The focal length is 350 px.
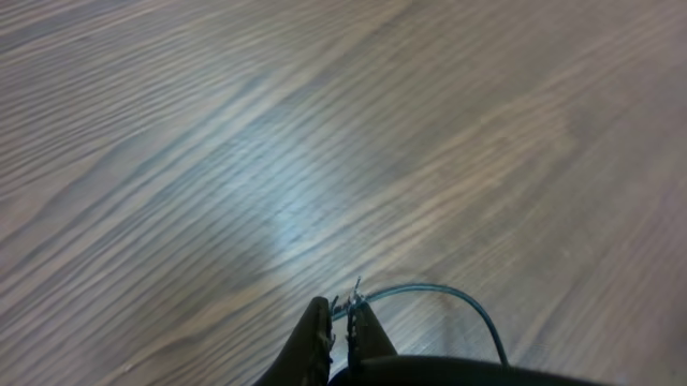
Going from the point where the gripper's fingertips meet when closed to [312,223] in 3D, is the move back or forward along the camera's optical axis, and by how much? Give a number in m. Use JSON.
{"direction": "forward", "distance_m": 0.154}

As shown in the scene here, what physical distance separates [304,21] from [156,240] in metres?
0.19

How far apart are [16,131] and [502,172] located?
0.35m

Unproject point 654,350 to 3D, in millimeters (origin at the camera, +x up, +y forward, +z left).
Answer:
(-144, 317, -284)

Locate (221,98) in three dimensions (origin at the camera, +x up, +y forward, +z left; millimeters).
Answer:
(67, 245, 87)

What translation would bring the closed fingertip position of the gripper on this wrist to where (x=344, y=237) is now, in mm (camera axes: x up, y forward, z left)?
(2, 159, -1)

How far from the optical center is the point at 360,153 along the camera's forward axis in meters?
0.27

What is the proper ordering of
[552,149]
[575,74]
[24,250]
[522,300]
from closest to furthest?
[24,250], [522,300], [552,149], [575,74]

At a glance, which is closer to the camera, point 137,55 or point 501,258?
point 137,55

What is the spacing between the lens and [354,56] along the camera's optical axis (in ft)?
0.91

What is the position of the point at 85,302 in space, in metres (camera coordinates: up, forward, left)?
(-0.065, 0.206, 0.155)

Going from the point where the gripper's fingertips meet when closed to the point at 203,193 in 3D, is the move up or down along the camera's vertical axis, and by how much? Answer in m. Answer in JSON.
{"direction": "up", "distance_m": 0.034}

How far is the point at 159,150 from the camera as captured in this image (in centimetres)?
22.9

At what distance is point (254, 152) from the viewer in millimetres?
246

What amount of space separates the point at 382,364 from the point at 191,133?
21.9 cm

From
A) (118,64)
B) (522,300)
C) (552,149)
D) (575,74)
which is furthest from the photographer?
(575,74)

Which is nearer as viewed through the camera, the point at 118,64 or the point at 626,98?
the point at 118,64

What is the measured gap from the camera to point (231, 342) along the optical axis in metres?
0.22

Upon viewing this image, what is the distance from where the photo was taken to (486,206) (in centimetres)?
29.1

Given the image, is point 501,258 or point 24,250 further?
point 501,258

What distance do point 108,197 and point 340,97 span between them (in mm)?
172

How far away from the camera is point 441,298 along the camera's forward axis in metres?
0.27

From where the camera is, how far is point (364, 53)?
280mm

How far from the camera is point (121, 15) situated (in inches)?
9.25

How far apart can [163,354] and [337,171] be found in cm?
16.4

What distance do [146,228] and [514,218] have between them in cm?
28.2

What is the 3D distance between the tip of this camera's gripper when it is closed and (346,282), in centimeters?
15.8
